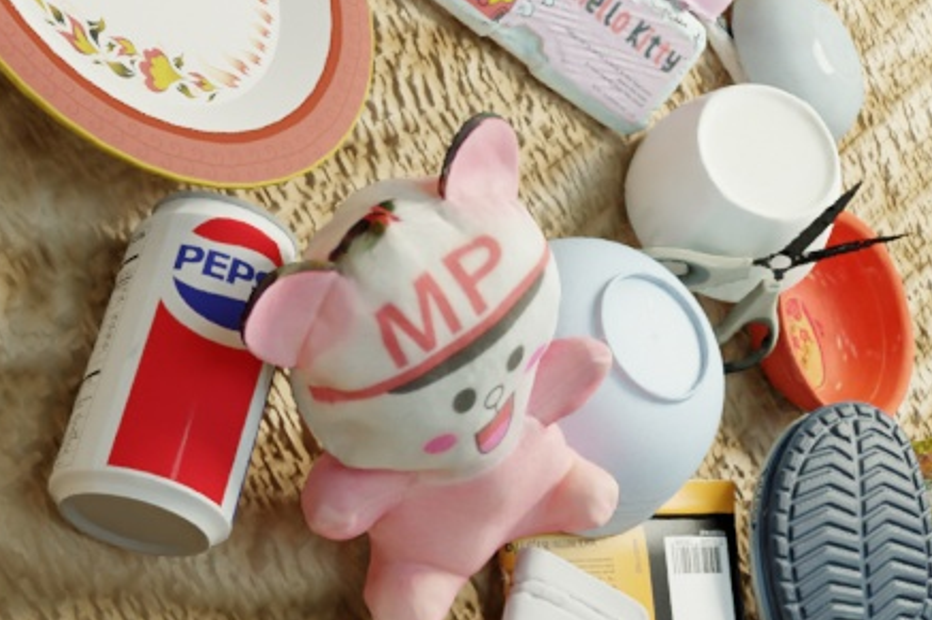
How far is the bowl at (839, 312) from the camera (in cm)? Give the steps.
Edge pixels: (894, 256), (779, 396)
Actual span parallel to the image plane ≈ 10.4 cm
Span in pixels = √((894 − 779)² + (396 − 256)²) = 181 px
Focal length ≈ 1960 px
Depth = focal length × actual span ÷ span in pixels = 1960 × 10.4 ÷ 181 = 112.6 cm
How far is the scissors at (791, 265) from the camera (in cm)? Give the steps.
Edge pixels: (730, 366), (906, 233)
Actual span parallel to the image plane ≈ 11.4 cm
Span in pixels = √((906 − 730)² + (366 − 233)²) = 221 px
Depth = focal length × actual span ÷ span in pixels = 1960 × 11.4 ÷ 221 = 101.1 cm
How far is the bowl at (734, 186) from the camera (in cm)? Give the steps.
Edge pixels: (623, 185), (845, 185)
Actual span parallel to the image plane ≈ 11.8 cm
Span in pixels = 845 − 623 = 222 px
Depth = focal length × actual span ÷ span in pixels = 1960 × 11.8 ÷ 222 = 104.2 cm
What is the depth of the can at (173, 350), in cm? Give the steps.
Edge pixels: (229, 196), (127, 548)
Actual span parallel to the image plane ≈ 14.4 cm
Span in pixels = √((229 − 127)² + (548 − 196)²) = 366 px
Depth = focal length × actual span ÷ span in pixels = 1960 × 14.4 ÷ 366 = 77.1 cm
